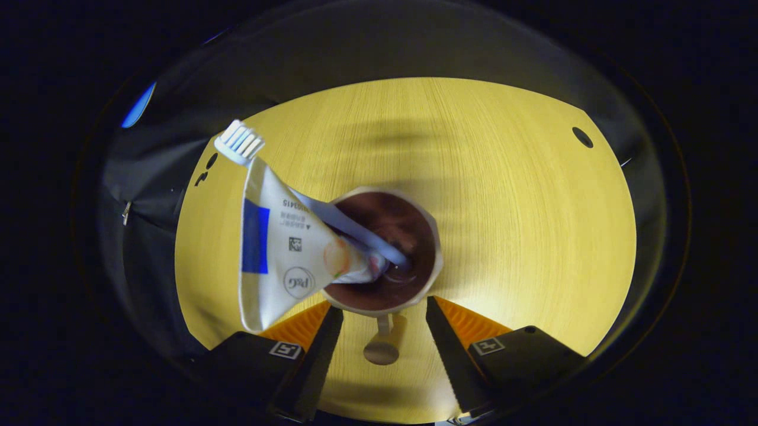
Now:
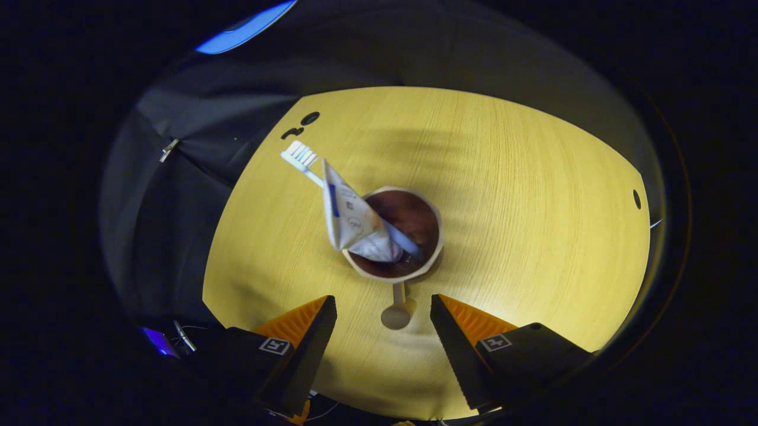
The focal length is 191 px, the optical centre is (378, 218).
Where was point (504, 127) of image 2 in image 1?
[367, 107]
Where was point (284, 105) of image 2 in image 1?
[199, 148]
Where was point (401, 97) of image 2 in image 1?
[273, 115]
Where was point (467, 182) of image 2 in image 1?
[313, 188]
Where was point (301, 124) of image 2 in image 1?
[206, 168]
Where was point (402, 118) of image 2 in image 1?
[267, 137]
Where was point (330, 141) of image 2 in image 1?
[221, 179]
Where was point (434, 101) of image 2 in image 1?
[299, 108]
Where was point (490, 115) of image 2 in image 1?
[353, 100]
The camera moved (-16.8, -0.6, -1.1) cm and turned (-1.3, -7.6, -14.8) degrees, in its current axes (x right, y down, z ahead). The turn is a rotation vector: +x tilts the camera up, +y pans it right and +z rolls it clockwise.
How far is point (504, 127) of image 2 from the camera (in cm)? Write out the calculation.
Match in image 1: (367, 107)
Lens distortion: too large to triangulate
Estimated depth ≈ 25.9 cm
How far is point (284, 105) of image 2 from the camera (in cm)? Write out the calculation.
Match in image 1: (199, 148)
Lens distortion: too large to triangulate
Estimated depth ≈ 44.3 cm
